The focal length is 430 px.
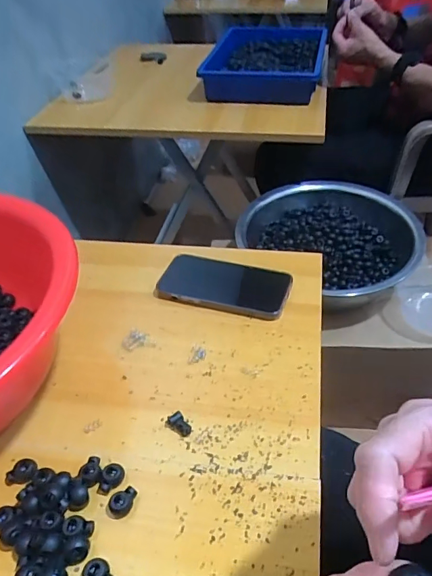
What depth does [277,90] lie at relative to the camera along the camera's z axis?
35.49 inches

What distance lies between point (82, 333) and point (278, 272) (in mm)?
231

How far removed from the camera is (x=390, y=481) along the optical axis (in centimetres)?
16.7

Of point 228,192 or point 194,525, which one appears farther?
point 228,192

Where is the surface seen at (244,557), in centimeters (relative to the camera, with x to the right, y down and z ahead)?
(2.0, 19.2, 28.4)

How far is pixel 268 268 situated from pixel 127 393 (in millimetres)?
222

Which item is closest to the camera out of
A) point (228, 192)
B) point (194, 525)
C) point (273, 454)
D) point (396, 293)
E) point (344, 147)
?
point (194, 525)

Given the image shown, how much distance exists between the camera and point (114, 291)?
513mm

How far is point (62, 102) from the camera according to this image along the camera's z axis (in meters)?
0.984

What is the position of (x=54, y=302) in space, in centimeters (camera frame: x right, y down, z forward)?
(-13.1, 1.4, 35.7)

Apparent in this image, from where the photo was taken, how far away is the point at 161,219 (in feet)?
5.258

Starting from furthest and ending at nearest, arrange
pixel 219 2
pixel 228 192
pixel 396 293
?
pixel 219 2 > pixel 228 192 > pixel 396 293

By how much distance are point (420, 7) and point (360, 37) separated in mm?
1371

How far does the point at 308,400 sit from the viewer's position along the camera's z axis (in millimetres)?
380

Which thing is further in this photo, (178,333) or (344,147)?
(344,147)

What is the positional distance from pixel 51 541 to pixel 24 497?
0.144ft

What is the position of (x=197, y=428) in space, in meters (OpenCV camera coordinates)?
(-0.016, 0.124, 0.366)

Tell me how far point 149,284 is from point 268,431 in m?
0.233

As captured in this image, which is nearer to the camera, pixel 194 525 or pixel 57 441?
pixel 194 525

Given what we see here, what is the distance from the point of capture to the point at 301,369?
16.08 inches

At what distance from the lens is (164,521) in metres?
0.308

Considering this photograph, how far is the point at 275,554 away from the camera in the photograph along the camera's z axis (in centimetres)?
28.4

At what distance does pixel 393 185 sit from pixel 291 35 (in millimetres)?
461
